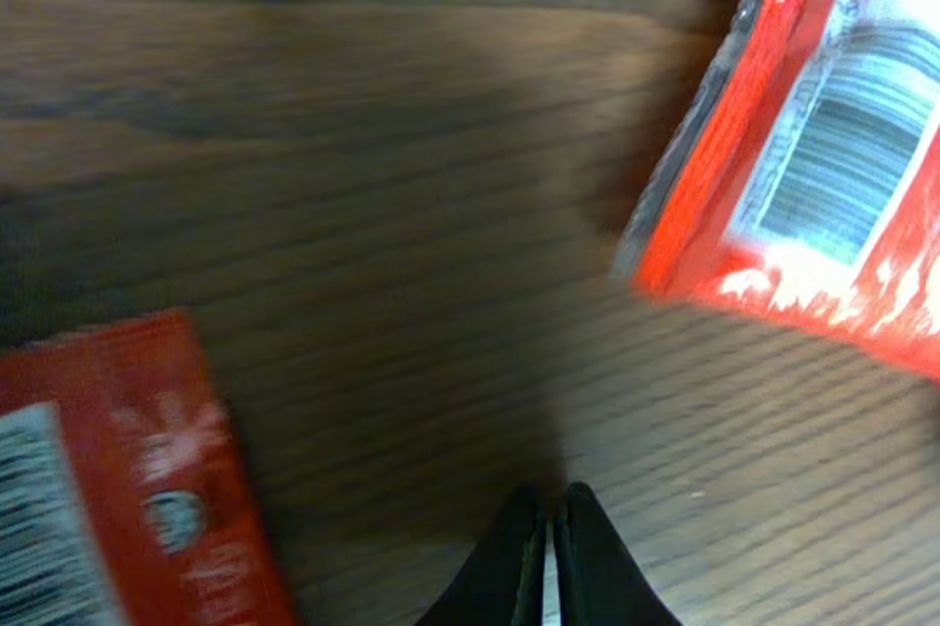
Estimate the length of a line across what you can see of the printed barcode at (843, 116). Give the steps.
Real span ≈ 2.1 cm
Edges: (792, 92), (923, 153)
Apparent span = √((923 - 792)² + (153 - 92)²) = 145 px
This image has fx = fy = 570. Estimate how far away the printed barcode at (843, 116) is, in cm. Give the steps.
Depth = focal length × real span / apparent span = 570 × 2.1 / 145 = 8.3 cm
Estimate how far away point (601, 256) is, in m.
0.099
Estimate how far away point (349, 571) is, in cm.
8.7
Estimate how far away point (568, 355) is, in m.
0.097
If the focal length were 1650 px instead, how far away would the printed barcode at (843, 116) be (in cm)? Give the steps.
Depth = focal length × real span / apparent span = 1650 × 2.1 / 145 = 23.9 cm
